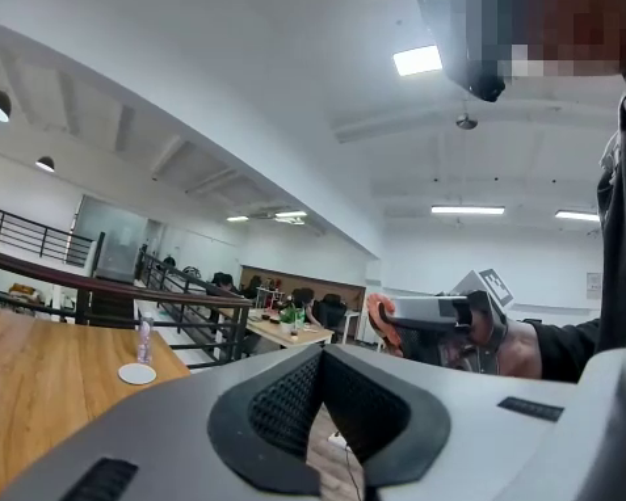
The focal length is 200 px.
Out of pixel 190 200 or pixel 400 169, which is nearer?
pixel 400 169

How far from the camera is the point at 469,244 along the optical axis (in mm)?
2946

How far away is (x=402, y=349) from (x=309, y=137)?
2.07 meters

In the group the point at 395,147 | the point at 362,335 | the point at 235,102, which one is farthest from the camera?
the point at 362,335

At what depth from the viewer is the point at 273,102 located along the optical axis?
1439mm

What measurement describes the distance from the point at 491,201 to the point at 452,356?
3.66 metres

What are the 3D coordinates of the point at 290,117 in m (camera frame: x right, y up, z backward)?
(-0.215, 1.223, -1.616)

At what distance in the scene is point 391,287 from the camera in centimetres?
351.1

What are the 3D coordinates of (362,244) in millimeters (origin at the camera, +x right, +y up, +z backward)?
(748, 89, -2918)

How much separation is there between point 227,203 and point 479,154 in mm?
5763

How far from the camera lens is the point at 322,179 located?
2.05 meters

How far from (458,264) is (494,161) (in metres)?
1.82

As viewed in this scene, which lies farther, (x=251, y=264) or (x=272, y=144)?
(x=251, y=264)

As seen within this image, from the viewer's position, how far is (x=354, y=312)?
3.66 meters

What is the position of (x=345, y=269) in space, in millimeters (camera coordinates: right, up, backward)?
(697, -409, -4178)

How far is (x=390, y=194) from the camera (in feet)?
10.21

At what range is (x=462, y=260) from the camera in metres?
2.96

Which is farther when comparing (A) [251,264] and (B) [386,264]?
(A) [251,264]

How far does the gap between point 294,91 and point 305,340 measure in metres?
2.22

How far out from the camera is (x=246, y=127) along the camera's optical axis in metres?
1.26

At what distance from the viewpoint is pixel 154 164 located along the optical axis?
385.9cm

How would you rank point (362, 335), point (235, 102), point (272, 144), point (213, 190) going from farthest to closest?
point (213, 190), point (362, 335), point (272, 144), point (235, 102)

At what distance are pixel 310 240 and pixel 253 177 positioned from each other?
3.40m
